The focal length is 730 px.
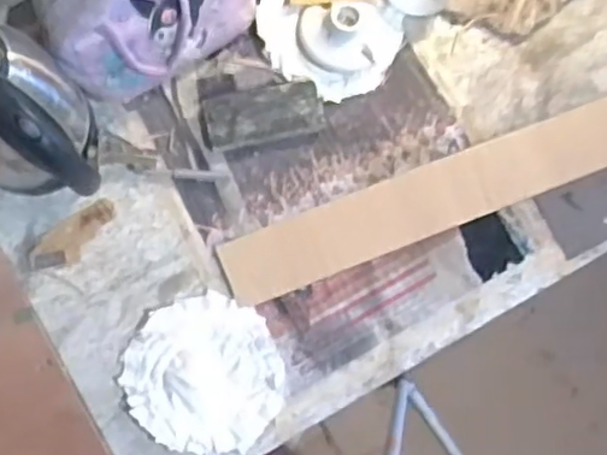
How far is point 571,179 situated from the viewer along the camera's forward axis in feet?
2.957

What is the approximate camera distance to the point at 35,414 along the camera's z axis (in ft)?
2.780

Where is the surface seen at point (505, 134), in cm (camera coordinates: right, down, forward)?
(25.3, -11.6, 92.4)

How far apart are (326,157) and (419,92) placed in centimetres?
14.5

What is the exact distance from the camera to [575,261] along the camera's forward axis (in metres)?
0.893

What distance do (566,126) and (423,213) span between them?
8.47 inches

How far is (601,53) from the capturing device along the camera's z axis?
3.083ft

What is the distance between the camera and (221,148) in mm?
878

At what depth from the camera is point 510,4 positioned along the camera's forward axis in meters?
0.935

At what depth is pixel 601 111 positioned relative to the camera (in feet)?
3.016

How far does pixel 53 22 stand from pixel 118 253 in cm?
26.8

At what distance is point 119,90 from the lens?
2.949 ft

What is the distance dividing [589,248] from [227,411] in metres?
0.484

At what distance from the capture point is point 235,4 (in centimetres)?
87.9

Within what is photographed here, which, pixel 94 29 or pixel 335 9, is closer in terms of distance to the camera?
pixel 94 29

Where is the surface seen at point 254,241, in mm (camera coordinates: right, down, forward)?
(-59, 17, 882)

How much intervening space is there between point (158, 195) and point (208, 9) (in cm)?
22.5

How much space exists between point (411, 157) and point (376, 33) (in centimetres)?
15.5

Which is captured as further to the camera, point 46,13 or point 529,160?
point 529,160

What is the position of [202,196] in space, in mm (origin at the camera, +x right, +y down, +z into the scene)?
(-123, -37, 896)

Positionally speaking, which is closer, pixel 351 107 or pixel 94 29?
pixel 94 29
